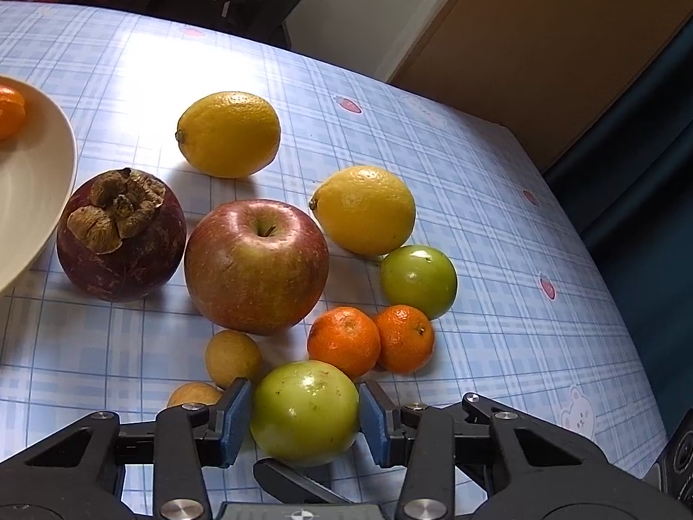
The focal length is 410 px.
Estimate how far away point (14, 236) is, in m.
0.164
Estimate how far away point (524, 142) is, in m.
0.599
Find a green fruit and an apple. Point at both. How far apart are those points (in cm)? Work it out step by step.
Green fruit: pixel (417, 276), depth ≈ 22.4 cm
Apple: pixel (257, 258), depth ≈ 15.8 cm
Gap in the image plane ≈ 8.1 cm
Depth gap = 22.4 − 15.8 = 6.6 cm
Total distance = √(gap in the image plane² + depth gap²) = √(8.1² + 6.6²) = 10.4 cm
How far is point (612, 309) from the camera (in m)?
0.419
